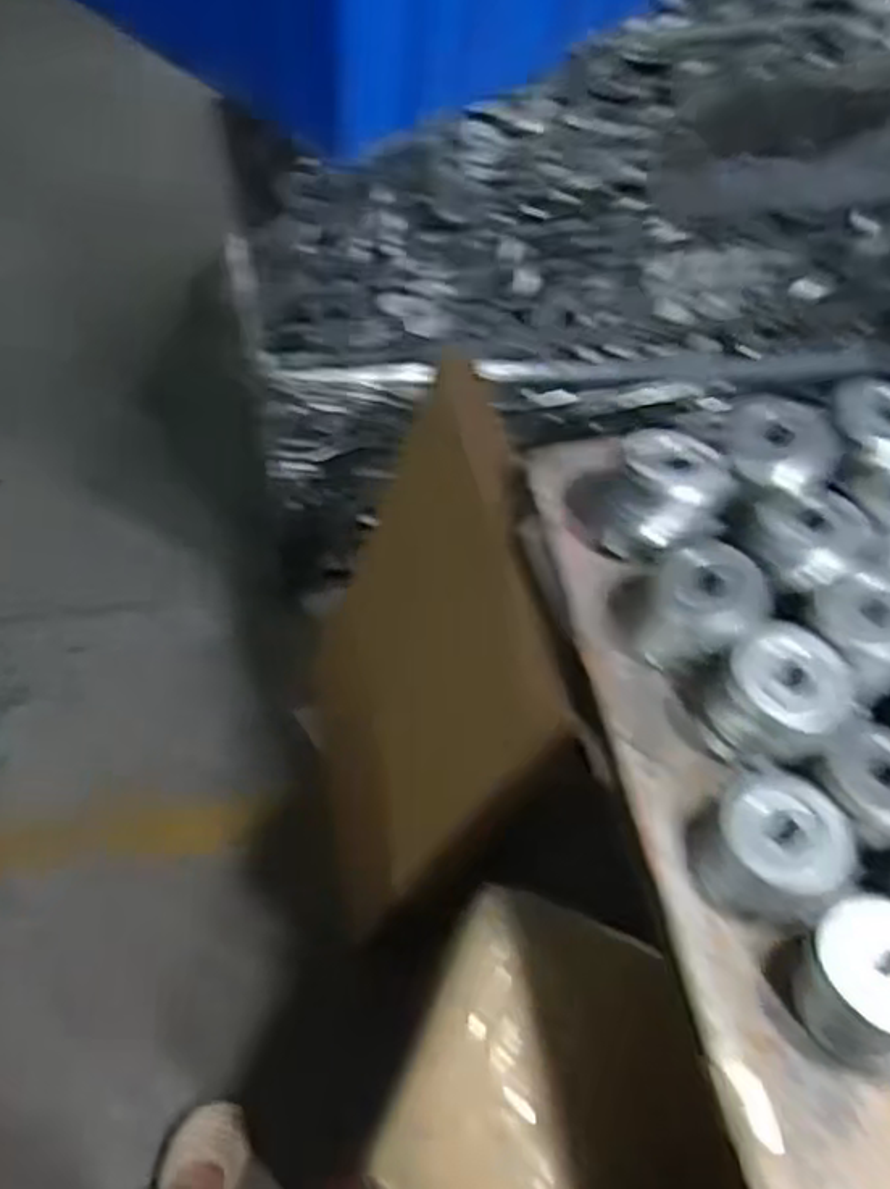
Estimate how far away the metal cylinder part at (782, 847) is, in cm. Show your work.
Endpoints: (685, 844), (857, 844)
Actual size ≈ 11.8 cm
Size in the image = 857 − 685 = 172 px
Focal length ≈ 1070 px
Distance from the camera = focal length × actual size / size in the image = 1070 × 11.8 / 172 = 73.4 cm
